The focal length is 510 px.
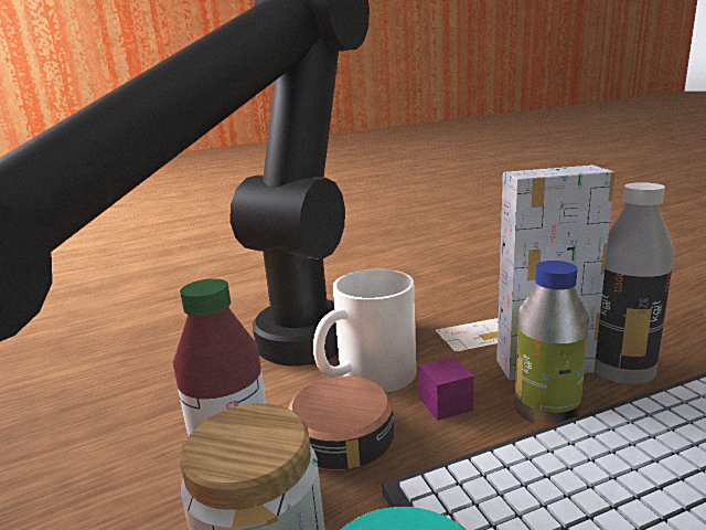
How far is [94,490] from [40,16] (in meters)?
2.415

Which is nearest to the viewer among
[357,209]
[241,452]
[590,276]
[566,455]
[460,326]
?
[241,452]

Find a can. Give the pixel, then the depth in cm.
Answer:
[345,421], 39.0 cm

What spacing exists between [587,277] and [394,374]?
0.637ft

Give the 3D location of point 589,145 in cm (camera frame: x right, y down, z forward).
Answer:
(85.8, -43.4, 185.9)

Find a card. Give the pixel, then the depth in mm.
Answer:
(470,335), 575 mm

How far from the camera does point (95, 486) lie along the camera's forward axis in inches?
15.42

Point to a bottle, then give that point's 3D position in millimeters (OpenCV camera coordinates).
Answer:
[551, 347], at (153, 63, 396)

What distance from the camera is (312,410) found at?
0.406 metres

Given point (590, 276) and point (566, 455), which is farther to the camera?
point (590, 276)

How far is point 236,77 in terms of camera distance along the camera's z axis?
0.418m

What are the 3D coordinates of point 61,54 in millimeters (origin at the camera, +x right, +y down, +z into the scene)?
(-1265, -911, 2221)

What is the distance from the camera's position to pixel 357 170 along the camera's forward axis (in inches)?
66.01

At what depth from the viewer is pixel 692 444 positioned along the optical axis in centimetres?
37.1

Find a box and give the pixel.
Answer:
[552,232]

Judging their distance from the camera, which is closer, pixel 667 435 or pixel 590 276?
pixel 667 435

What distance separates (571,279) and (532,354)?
0.067 meters

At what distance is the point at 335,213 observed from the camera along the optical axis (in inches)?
20.89

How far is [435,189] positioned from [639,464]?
102.5 centimetres

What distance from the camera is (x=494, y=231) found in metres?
0.943

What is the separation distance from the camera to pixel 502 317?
491mm
